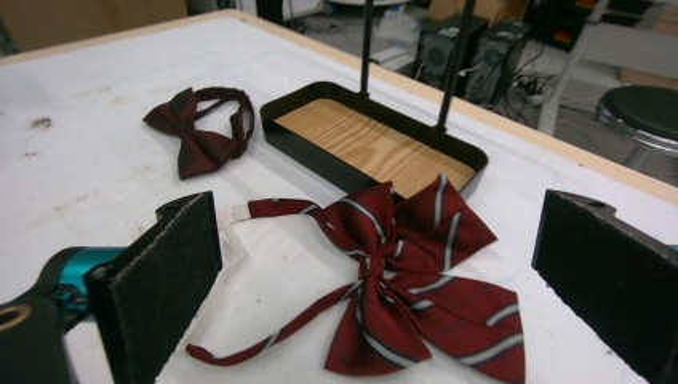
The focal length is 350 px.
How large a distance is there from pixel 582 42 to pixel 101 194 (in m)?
1.753

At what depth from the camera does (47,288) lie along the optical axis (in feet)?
0.209

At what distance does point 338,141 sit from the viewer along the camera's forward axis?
13.04 inches

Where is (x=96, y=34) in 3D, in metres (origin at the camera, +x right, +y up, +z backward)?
(-1.112, 0.721, -1.584)

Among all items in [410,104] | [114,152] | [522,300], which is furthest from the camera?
[410,104]

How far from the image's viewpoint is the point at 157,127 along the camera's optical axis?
345 millimetres

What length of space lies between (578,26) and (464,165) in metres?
2.505

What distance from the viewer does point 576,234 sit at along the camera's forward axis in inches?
3.01

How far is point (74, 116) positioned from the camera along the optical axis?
363 millimetres

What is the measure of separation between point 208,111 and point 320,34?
85.01 inches

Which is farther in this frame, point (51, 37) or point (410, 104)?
point (51, 37)

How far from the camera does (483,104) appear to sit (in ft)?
5.449

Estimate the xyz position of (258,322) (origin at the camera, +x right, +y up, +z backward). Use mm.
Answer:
(-48, -79, -208)

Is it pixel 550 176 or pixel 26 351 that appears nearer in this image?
pixel 26 351

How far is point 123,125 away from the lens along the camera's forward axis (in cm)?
35.3

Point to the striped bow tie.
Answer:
[416, 280]

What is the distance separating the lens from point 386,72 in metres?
0.515

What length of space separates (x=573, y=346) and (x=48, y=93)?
546mm
